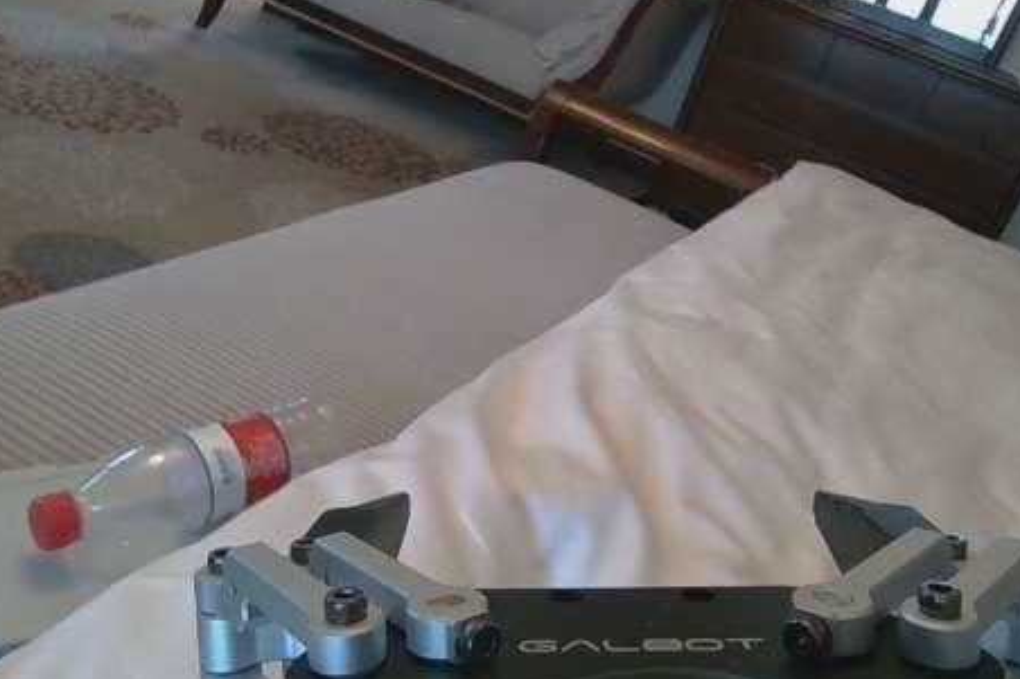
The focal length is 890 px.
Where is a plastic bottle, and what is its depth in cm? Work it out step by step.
Location: (172, 488)
Endpoints: (31, 537), (338, 435)
Size in the image = √((338 − 31)² + (537 − 435)²) = 324 px
Physical size ≈ 20.0 cm
Distance = focal length × physical size ÷ size in the image = 890 × 20.0 ÷ 324 = 54.9 cm
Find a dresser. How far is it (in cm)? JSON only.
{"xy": [799, 82], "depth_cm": 287.1}
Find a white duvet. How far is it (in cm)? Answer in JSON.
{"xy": [829, 339], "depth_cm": 80.8}
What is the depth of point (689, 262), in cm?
95.0
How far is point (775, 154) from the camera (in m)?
2.964
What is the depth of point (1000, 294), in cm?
113.7
